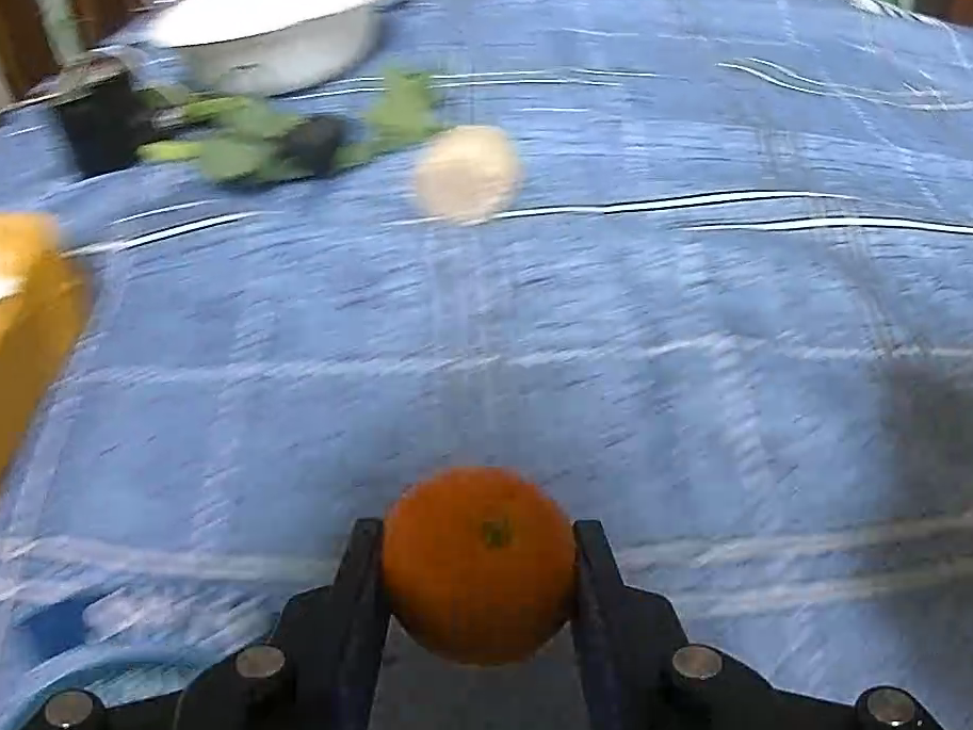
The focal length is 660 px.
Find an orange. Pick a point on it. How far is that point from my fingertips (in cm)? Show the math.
Where the fingertips would meet: pixel (477, 539), depth ≈ 13.1 cm
Orange: pixel (475, 544), depth ≈ 9.8 cm
Forward = object depth − fingertip depth = 9.8 − 13.1 = -3.3 cm
Right of the fingertips ≈ 0.0 cm
Down from the fingertips ≈ -0.8 cm
Straight-line distance = √(forward² + right² + down²) = √((-3.3)² + 0.0² + (-0.8)²) = 3.4 cm
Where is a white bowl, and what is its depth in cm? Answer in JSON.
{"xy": [280, 29], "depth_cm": 29.4}
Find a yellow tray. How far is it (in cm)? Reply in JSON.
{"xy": [19, 342], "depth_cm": 18.6}
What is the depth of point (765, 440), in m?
0.18
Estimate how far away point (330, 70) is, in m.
0.35
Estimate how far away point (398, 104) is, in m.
0.30
